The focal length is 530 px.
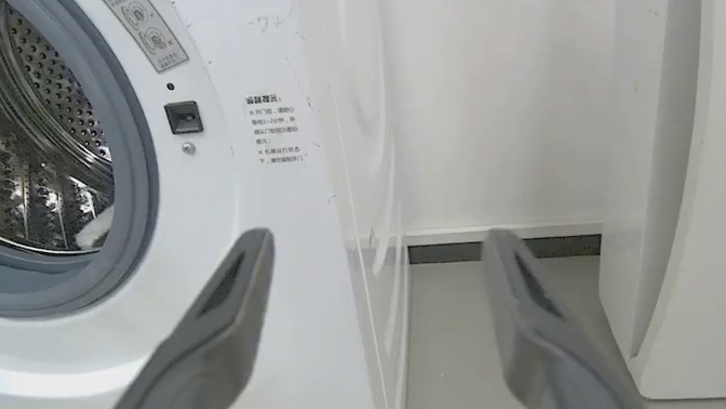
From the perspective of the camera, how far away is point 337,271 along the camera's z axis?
1.276 feet

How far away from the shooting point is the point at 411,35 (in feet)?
2.610

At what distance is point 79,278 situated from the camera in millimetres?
444

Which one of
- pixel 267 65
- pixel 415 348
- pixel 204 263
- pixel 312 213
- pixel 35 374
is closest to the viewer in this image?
pixel 267 65

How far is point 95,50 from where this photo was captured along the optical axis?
13.71 inches

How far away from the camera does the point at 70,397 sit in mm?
490

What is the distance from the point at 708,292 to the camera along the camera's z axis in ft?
1.800

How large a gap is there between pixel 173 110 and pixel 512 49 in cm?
57.2

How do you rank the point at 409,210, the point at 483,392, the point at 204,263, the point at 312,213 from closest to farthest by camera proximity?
1. the point at 312,213
2. the point at 204,263
3. the point at 483,392
4. the point at 409,210

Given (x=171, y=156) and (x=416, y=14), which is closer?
(x=171, y=156)

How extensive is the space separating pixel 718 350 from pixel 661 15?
0.381 meters

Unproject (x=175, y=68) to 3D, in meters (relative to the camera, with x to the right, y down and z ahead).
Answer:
(-0.123, -0.088, 0.348)

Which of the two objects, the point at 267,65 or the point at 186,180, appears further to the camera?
the point at 186,180

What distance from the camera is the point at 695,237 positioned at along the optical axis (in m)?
0.516

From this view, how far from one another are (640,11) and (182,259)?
1.607 ft

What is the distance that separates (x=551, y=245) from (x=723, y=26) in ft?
1.824

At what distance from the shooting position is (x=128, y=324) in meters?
0.465

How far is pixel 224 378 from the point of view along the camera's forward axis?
0.082 meters

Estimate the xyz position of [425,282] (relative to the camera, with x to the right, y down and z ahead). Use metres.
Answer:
(0.111, 0.144, 0.964)

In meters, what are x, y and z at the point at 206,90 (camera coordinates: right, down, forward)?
(-0.104, -0.075, 0.352)

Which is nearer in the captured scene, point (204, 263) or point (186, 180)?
point (186, 180)

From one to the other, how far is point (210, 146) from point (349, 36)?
7.03 inches

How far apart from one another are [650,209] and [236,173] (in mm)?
443
